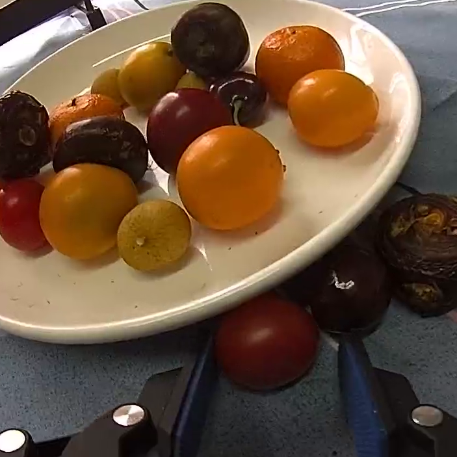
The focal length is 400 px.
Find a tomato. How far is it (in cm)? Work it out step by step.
Location: (268, 339)
Edge pixels: (222, 369), (311, 319)
Apparent size = sqrt((311 - 222)**2 + (369 - 319)**2) = 102 px
Actual size ~ 3.1 cm
Distance = focal length * actual size / apparent size = 400 * 3.1 / 102 = 12.2 cm
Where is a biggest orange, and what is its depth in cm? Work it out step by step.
Location: (229, 171)
Edge pixels: (182, 201), (278, 153)
Apparent size = sqrt((278 - 182)**2 + (201 - 153)**2) = 107 px
Actual size ~ 3.9 cm
Distance = focal length * actual size / apparent size = 400 * 3.9 / 107 = 14.6 cm
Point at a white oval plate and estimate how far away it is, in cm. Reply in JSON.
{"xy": [55, 298], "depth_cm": 14.2}
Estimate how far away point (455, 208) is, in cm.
13.1
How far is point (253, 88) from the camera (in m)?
0.18
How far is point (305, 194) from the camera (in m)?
0.16
